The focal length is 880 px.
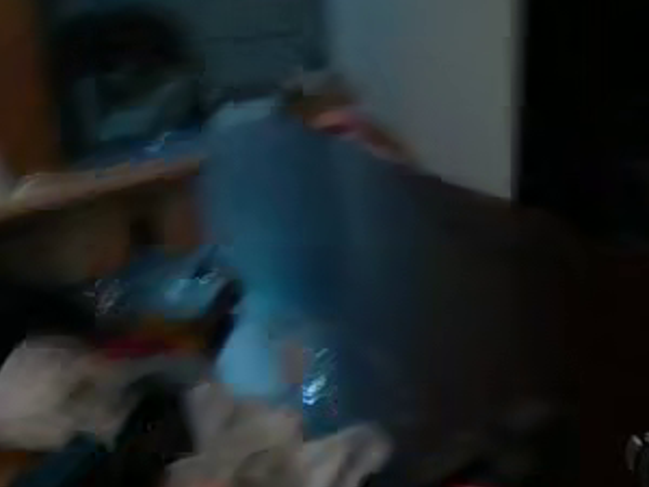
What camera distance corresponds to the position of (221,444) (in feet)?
1.293

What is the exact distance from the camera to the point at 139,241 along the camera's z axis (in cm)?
47.9

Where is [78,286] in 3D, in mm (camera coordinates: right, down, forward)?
(-131, 23, 463)

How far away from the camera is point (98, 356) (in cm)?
47.0

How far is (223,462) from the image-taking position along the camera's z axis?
375 millimetres

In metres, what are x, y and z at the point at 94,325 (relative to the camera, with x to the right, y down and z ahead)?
(-0.126, 0.045, 0.474)

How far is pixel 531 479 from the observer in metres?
0.377

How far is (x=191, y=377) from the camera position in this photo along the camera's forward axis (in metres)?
0.455

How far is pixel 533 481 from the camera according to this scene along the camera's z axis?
14.90 inches

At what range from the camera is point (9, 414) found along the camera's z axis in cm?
40.9

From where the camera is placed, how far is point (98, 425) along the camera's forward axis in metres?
0.408

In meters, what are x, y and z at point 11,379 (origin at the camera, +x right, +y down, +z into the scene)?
(-0.158, 0.069, 0.433)
